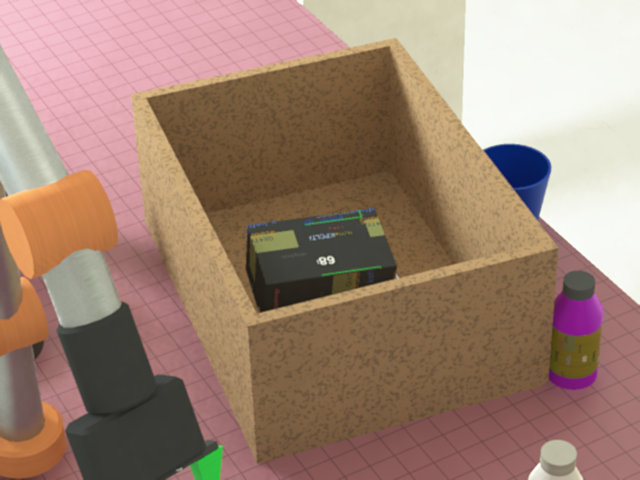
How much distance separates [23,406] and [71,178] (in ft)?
1.375

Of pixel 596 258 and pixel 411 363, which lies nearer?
pixel 411 363

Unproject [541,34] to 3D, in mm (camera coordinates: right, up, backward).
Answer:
(478, 444, -3675)

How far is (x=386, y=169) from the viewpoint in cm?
195.0

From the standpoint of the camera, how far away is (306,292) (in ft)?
5.273

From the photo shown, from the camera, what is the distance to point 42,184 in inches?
46.82

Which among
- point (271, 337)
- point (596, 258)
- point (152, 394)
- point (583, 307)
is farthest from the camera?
point (596, 258)

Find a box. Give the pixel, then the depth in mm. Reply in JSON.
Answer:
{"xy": [316, 257], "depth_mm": 1613}

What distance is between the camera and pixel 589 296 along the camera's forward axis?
160.5 cm

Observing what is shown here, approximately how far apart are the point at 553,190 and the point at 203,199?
4.791ft

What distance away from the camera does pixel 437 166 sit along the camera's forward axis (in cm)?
179.2

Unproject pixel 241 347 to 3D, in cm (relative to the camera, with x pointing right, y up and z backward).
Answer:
(-7.1, -9.7, -153.6)

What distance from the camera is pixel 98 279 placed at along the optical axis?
3.916 ft

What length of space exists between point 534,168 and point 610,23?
194.3 centimetres

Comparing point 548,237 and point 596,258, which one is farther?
point 596,258

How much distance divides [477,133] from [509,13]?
475 millimetres

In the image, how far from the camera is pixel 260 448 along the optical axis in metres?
1.582

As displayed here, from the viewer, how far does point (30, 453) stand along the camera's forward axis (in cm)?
156.6
